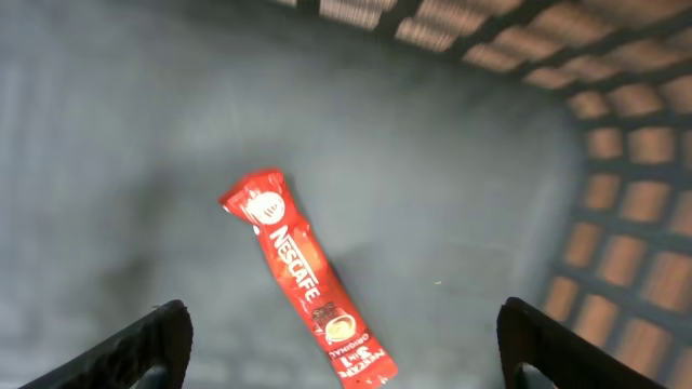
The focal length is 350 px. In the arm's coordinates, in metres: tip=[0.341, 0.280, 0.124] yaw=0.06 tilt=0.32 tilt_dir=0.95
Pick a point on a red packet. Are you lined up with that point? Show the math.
Red packet: pixel (257, 200)
Going straight down, the gripper lands at: (306, 217)
Gap right in the image: about -0.025 m
Gap up in the image: about 0.012 m
Image right, in the arm's axes = (cos(yaw), sin(yaw)) = (cos(0.06), sin(0.06)) = (0.998, 0.060)
Image up, in the arm's axes = (-sin(yaw), cos(yaw)) = (-0.060, 0.998)
Move = gap right * image right + gap up * image up = -0.025 * (0.998, 0.060) + 0.012 * (-0.060, 0.998) = (-0.026, 0.010) m
Target = tip + move = (0.341, 0.280) + (-0.026, 0.010) = (0.315, 0.290) m
Distance to move = sqrt((-0.026)^2 + 0.010^2) = 0.028 m
Lined up (within 0.02 m)? 0.028 >= 0.02, so no
